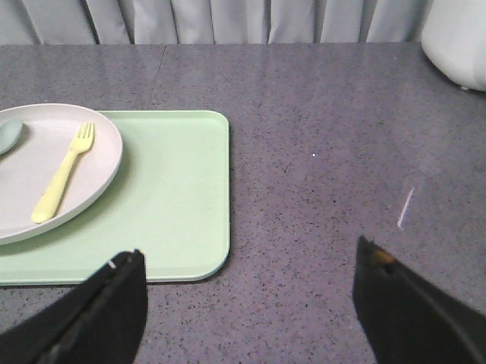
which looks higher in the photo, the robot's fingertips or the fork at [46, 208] the fork at [46, 208]
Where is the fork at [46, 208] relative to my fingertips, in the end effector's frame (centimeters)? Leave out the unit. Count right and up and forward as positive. [-21.0, -10.4, 26.1]
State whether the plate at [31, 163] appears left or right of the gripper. left
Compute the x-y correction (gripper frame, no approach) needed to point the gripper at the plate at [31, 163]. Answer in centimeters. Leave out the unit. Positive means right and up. [-25.7, -7.7]
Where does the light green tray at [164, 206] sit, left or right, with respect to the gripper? left
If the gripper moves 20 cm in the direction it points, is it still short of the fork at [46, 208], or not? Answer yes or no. yes
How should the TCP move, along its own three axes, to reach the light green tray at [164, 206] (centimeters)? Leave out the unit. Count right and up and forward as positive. [-8.7, -10.5, 26.8]
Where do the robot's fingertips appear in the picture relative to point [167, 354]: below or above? above
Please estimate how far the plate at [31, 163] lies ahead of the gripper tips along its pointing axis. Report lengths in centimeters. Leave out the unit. 33.0
